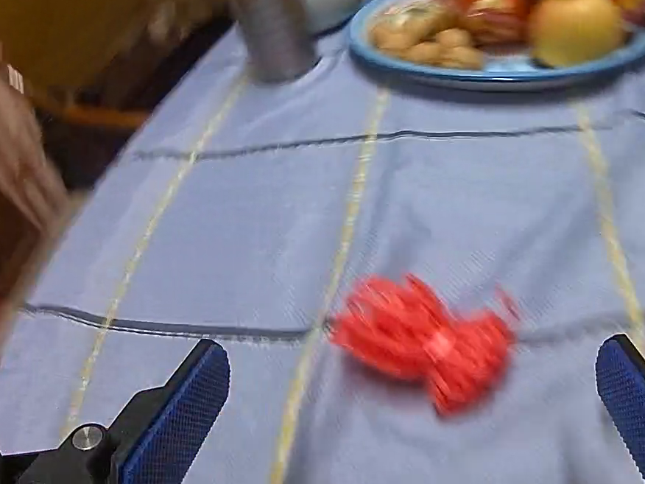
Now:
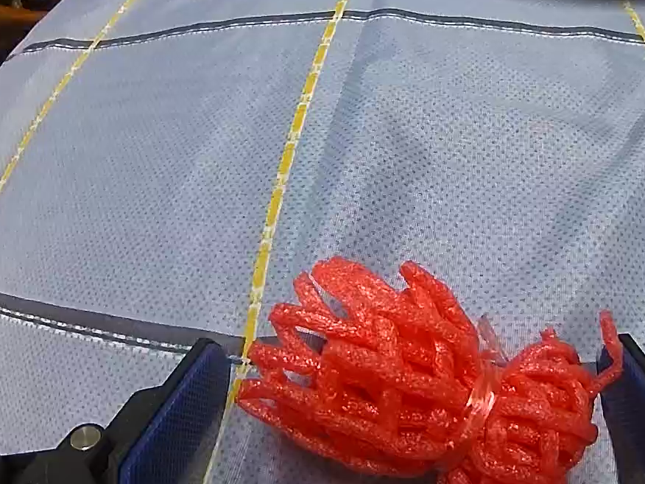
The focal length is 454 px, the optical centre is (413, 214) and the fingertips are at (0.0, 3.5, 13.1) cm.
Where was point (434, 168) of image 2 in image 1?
[434, 236]
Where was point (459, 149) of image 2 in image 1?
[450, 224]
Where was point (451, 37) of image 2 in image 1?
[448, 148]
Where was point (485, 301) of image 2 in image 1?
[459, 304]
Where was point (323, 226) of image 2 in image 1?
[368, 271]
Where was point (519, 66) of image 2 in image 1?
[492, 164]
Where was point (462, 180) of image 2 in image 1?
[451, 242]
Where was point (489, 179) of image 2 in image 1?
[467, 240]
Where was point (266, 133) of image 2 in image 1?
[331, 218]
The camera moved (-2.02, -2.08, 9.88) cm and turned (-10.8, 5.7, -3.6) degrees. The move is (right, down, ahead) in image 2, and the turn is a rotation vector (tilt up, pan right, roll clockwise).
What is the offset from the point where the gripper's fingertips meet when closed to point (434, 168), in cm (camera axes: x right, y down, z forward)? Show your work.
Match in image 1: (434, 236)
Lens distortion: small
Corrected for the turn = (434, 236) rotated by (10.8, -5.7, 3.6) degrees = (390, 150)
Parallax in x = 390 - 434 = -44 px
Pixels from centre = 390 - 413 = -23 px
Depth = (focal length * move right - pixels from centre * move ahead) / parallax = (454 * (-2.02) - (-23) * 9.88) / (-44) = (-917.08 - (-227.24)) / (-44) = -689.84 / (-44) = 15.7 cm
Right of the camera = (x - centre x) * depth / focal length = (434 - 413) * 15.7 / 454 = 0.7 cm
Down from the camera = (y - centre y) * depth / focal length = (168 - 214) * 15.7 / 454 = -1.6 cm
From the fingertips = (right, down, depth) - fingertips = (0.7, -1.6, 15.7) - (0.0, 3.5, 13.1) = (0.7, -5.1, 2.6) cm
Between the fingers? no
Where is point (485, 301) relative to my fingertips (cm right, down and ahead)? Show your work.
Match in image 1: (459, 304)
Lens distortion: small
Corrected for the turn = (459, 304) rotated by (10.8, -5.7, 3.6) degrees = (410, 218)
Parallax in y = 218 - 301 = -83 px
Pixels from centre = 218 - 214 = 4 px
Depth = (focal length * move down - pixels from centre * move ahead) / parallax = (454 * (-2.08) - 4 * 9.88) / (-83) = (-944.32 - 39.52) / (-83) = -983.84 / (-83) = 11.9 cm
Right of the camera = (x - centre x) * depth / focal length = (485 - 413) * 11.9 / 454 = 1.9 cm
Down from the camera = (y - centre y) * depth / focal length = (301 - 214) * 11.9 / 454 = 2.3 cm
From the fingertips = (right, down, depth) - fingertips = (1.9, 2.3, 11.9) - (0.0, 3.5, 13.1) = (1.9, -1.2, -1.2) cm
Between the fingers? maybe
